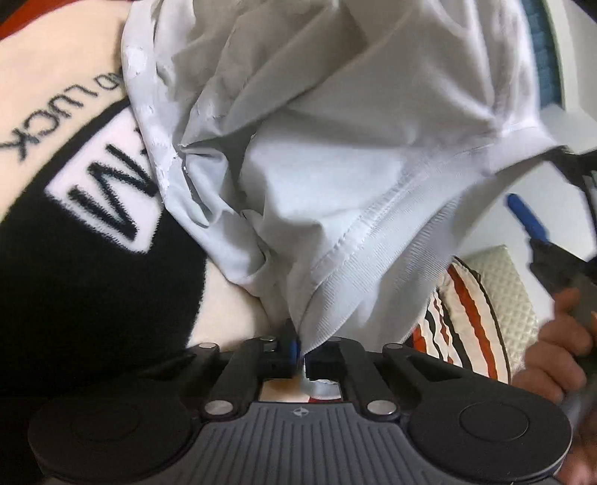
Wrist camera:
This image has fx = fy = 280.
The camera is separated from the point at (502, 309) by 1138 millimetres.
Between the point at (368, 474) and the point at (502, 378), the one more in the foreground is the point at (368, 474).
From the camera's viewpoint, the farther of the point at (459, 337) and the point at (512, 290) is the point at (512, 290).
